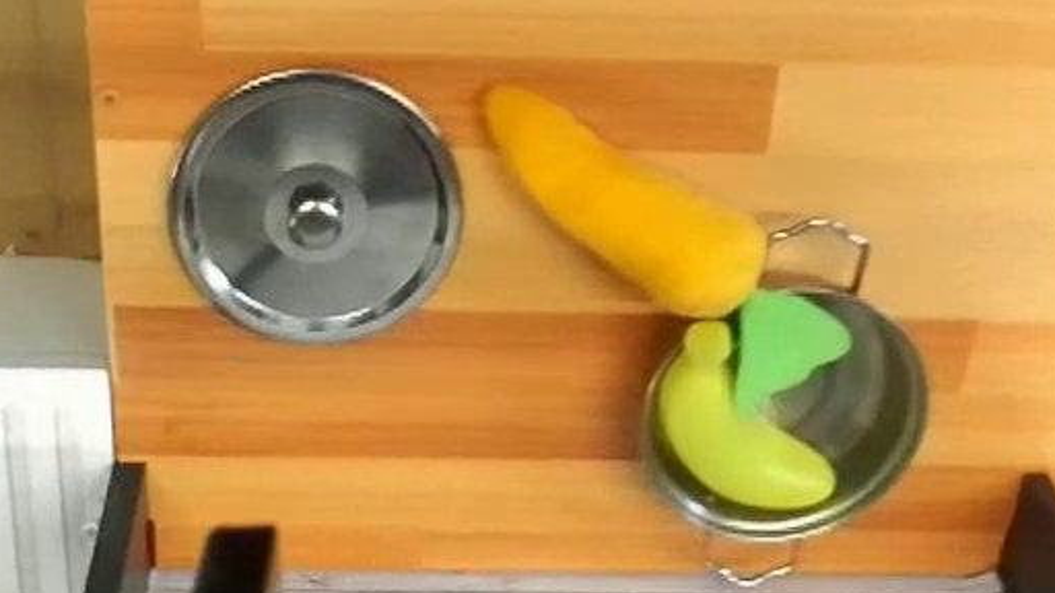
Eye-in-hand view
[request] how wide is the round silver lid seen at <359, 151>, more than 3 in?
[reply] Yes
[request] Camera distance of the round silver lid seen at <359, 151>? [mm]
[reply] About 489 mm
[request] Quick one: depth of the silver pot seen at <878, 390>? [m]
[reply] About 0.519 m
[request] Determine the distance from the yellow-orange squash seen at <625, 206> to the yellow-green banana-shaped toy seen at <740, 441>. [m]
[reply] About 0.095 m
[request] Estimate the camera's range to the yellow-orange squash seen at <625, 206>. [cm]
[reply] About 46.6 cm
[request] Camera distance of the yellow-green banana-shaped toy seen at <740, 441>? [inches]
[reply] About 20.0 in
